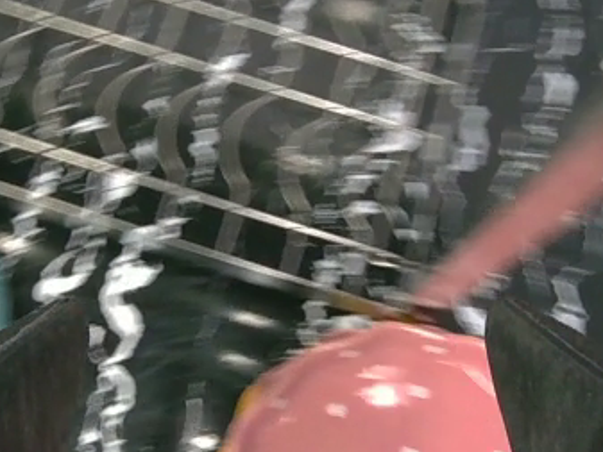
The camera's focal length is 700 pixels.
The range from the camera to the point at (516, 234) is 255 millimetres.
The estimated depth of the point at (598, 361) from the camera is 102 millimetres.
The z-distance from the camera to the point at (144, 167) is 458 millimetres.
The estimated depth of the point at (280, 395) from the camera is 380 millimetres.
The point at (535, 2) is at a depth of 532 millimetres.
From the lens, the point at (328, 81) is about 492 millimetres away.
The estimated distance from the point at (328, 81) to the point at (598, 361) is 409 millimetres.
